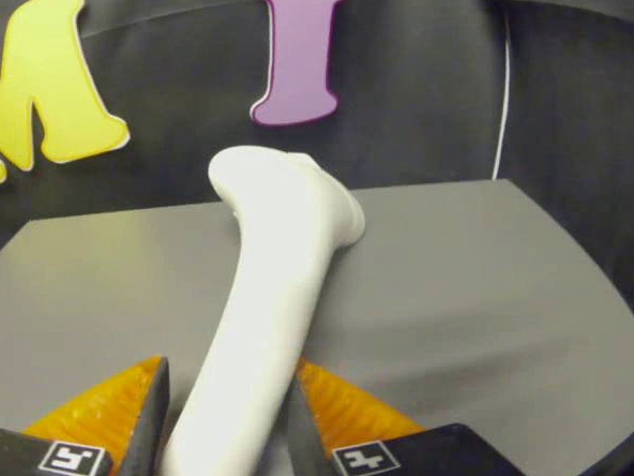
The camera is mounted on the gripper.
I'd like to know the distance between the surface at <74, 380> and the surface at <107, 466>. [cm] Just the number.
Answer: 9.8
distance from camera to the surface at <74, 380>? [cm] Just the number.
Answer: 12.6
distance from camera to the surface at <171, 289>? [cm] Just the number.
Answer: 18.8
depth of the surface at <301, 426>
[cm] Just the number.
Answer: 10.2
Need depth of the surface at <457, 331> from the camera. [cm] Just the number.
Answer: 16.1
Camera-to-surface at <107, 466> range? [cm] Just the number.
Answer: 5.6
If I drew a straight line from the surface at <171, 289> to the surface at <347, 416>, how long would it be? [cm] Just the number.
Answer: 13.5
Depth reading at the surface at <347, 416>? [cm] Just the number.
Answer: 10.0
